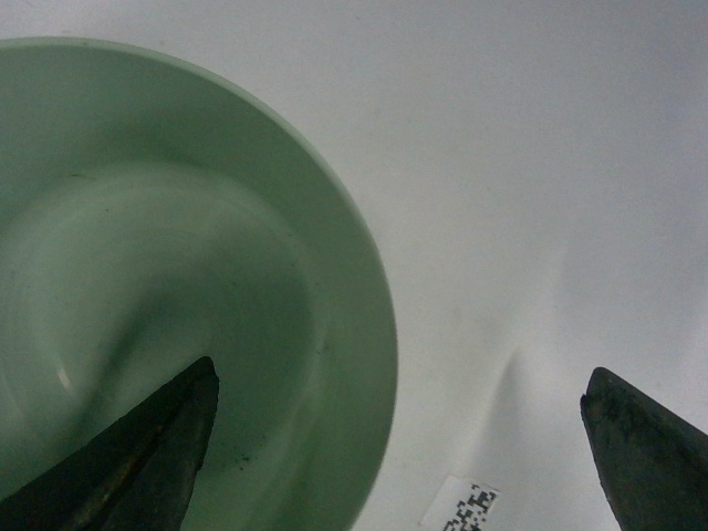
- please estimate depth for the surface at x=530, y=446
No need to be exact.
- around 14 cm
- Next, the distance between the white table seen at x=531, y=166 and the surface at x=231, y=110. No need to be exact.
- around 9 cm
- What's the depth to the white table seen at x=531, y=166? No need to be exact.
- around 14 cm
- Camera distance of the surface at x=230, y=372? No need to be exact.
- around 13 cm
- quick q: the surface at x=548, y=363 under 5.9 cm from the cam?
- no
